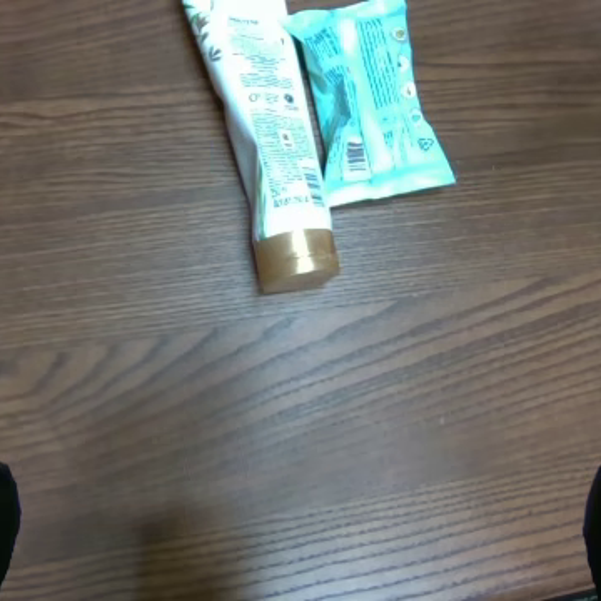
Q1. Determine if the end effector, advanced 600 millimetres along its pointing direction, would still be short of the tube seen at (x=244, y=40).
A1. No.

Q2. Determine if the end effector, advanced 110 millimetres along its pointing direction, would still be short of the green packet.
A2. Yes.

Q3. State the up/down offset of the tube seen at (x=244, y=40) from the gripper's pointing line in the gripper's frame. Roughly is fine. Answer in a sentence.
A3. Aligning the fingers with the tube seen at (x=244, y=40), as seen in the wrist camera, takes a vertical move of 70 millimetres up.

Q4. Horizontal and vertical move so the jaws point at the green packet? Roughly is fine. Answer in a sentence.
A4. Aiming the tool tip at the green packet without moving forward requires 60 millimetres to the right and 2 millimetres up.

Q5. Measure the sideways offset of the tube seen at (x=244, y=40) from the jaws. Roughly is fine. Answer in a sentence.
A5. Relative to the jaws, the side-to-side position of the tube seen at (x=244, y=40) is 30 millimetres to the left.

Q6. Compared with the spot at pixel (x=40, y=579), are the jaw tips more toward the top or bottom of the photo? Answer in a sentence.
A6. The jaw tips are closer to the top edge than the spot at pixel (x=40, y=579).

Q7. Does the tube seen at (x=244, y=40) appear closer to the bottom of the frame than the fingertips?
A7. No.

